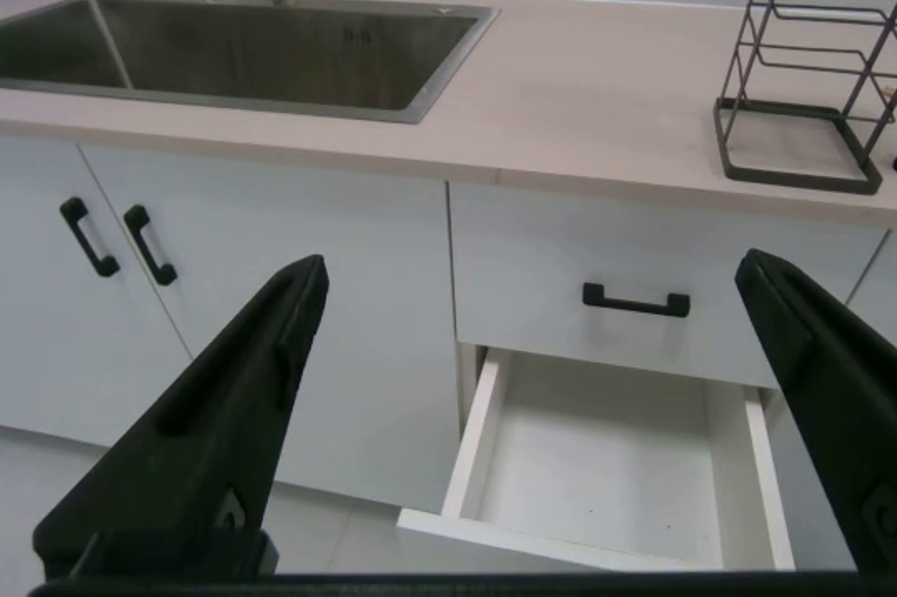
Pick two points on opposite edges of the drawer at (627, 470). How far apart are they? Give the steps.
Real size ≈ 33.1 cm
Opposite edges: (462, 446), (778, 492)
Apparent size = sqrt((778 - 462)^2 + (492 - 446)^2) = 319 px
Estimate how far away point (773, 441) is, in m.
0.652
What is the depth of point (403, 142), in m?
0.495
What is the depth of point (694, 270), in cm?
51.1
